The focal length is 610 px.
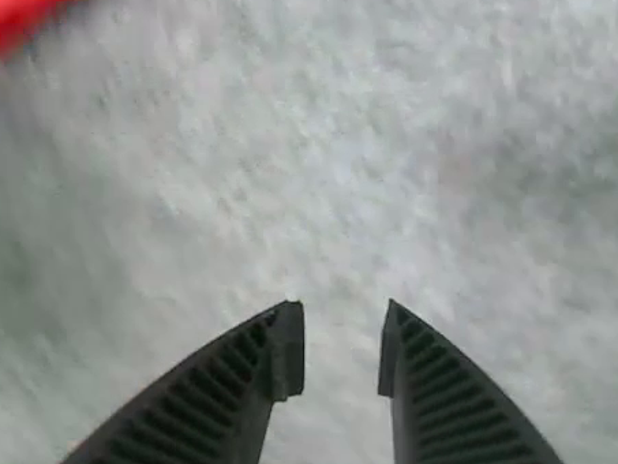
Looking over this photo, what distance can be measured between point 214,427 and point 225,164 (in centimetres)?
11.0

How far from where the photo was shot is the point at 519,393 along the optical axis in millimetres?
218

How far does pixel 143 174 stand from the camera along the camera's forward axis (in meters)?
0.195

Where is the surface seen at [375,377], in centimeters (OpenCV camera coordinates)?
(2.4, 5.2, 21.8)

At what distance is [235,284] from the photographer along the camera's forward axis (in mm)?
208

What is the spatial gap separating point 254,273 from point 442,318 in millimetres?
66

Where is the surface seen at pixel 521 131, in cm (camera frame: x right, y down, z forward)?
(6.5, -3.1, 18.4)

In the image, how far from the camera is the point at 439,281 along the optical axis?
20.4cm

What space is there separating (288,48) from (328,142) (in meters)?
0.030

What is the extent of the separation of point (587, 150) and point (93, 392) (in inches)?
7.37

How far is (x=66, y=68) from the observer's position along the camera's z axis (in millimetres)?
184

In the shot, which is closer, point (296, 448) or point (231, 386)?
point (231, 386)

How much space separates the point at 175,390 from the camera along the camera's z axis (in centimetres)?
10.5

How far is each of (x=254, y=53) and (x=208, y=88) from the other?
1.7cm

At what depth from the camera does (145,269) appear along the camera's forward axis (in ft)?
0.680

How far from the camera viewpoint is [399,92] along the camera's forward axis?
182 mm

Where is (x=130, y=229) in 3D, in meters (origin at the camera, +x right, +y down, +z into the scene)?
(-0.058, -0.001, 0.202)

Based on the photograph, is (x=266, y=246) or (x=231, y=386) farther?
(x=266, y=246)

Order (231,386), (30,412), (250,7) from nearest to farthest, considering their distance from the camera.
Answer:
(231,386), (250,7), (30,412)

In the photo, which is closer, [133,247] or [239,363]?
[239,363]

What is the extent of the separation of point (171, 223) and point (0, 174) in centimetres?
5.4

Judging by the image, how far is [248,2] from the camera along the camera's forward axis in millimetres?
174

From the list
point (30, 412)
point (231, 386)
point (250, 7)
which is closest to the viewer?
point (231, 386)
